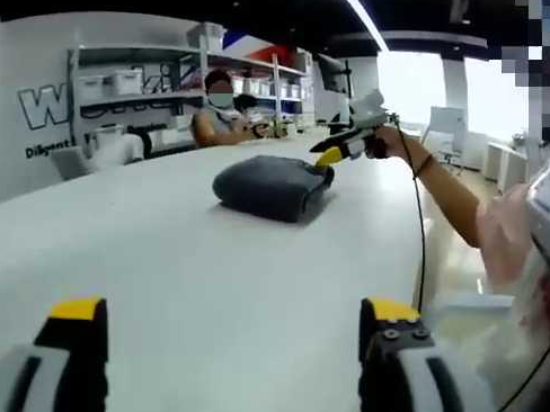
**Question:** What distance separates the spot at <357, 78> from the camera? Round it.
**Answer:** About 5.22 meters

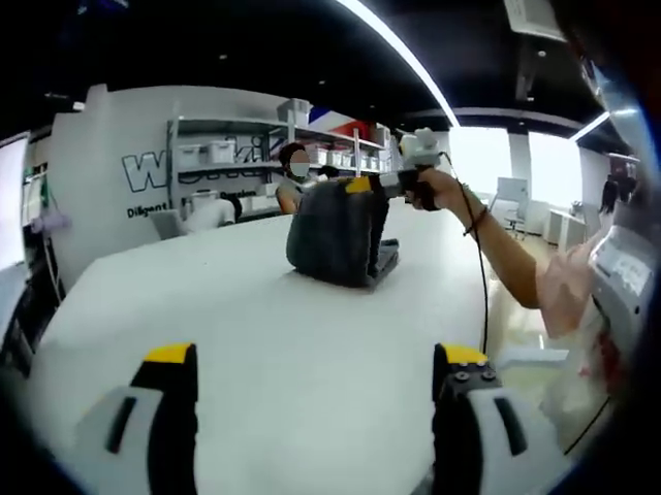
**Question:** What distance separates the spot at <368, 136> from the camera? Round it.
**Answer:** About 5.01 meters

